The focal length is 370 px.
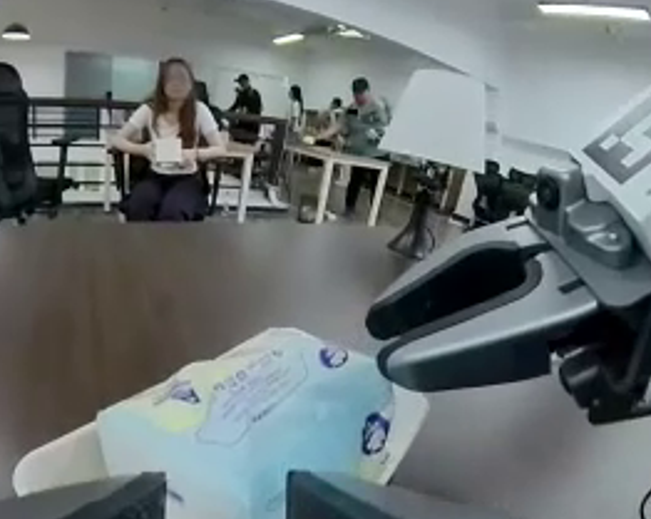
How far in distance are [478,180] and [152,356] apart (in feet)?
18.591

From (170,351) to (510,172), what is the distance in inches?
193.49

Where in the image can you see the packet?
(254, 413)

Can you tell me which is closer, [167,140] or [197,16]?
[167,140]

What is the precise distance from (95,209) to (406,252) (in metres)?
3.123

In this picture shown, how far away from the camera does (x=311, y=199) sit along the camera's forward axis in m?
4.659

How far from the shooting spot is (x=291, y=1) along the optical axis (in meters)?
3.517

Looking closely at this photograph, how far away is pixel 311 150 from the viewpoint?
12.915 feet

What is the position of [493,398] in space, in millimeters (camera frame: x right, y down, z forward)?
(190, 148, 398)

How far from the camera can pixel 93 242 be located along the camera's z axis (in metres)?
0.537

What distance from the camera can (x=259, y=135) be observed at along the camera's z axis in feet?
14.354

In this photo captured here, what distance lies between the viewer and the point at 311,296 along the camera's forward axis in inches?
20.72

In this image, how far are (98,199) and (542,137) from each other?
5982mm

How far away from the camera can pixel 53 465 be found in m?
0.123

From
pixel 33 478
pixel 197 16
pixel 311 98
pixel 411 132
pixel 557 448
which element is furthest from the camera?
pixel 311 98

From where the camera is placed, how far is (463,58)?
516.8 centimetres

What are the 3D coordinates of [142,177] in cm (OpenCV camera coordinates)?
(-102.2, -49.4, 196.4)

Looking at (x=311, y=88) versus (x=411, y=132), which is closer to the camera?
(x=411, y=132)
